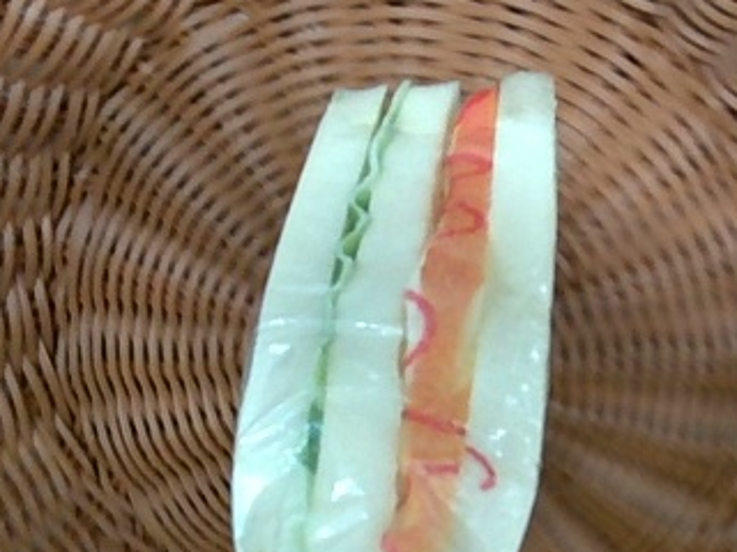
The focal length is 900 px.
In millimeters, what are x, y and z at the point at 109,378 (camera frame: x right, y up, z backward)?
(-79, -32, -282)

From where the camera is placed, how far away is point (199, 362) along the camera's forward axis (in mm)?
272

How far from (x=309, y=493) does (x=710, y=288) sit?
0.150 metres

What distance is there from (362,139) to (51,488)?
0.559 feet

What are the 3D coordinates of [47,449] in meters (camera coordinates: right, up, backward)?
(-0.098, -0.054, -0.280)

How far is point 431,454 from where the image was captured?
136 mm

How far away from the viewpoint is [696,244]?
9.35 inches

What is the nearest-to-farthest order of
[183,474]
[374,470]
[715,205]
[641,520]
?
[374,470] < [715,205] < [641,520] < [183,474]

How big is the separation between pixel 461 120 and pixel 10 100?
13.2 cm

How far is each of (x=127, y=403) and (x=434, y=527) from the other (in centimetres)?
17.2

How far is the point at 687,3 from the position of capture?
0.216m

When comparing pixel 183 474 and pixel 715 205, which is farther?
pixel 183 474

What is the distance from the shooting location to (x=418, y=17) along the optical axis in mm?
242

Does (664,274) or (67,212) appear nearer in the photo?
(664,274)

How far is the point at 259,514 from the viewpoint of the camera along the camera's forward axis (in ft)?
0.441

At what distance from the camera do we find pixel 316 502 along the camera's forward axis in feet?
0.436

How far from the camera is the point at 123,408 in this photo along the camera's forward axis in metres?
0.281

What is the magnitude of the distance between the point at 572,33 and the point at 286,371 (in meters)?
0.137

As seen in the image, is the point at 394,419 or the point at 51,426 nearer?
the point at 394,419

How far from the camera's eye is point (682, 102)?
0.233m

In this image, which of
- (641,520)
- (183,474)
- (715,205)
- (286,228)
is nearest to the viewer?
(286,228)

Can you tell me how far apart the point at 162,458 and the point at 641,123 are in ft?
0.573

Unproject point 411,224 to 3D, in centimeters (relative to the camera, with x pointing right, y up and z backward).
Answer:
(0.8, 0.9, -15.9)
